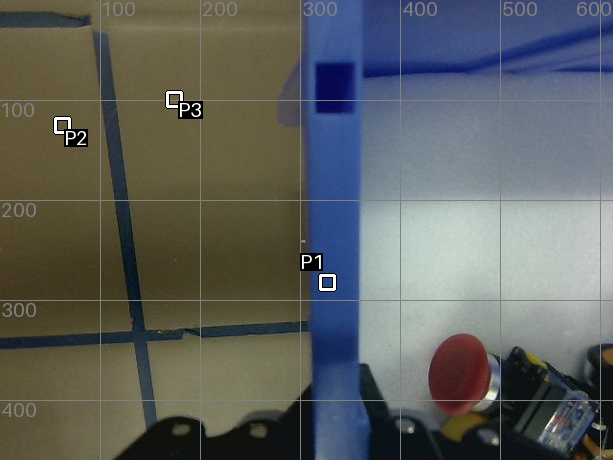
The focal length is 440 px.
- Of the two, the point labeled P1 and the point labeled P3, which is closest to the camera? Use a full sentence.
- Comparing the point labeled P1 and the point labeled P3, the smaller distance from the camera belongs to the point labeled P1.
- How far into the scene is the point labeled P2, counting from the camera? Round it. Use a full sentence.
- The depth of the point labeled P2 is 32 centimeters.
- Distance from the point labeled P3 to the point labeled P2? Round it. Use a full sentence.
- A string stretched from the point labeled P2 to the point labeled P3 would measure 8 centimeters.
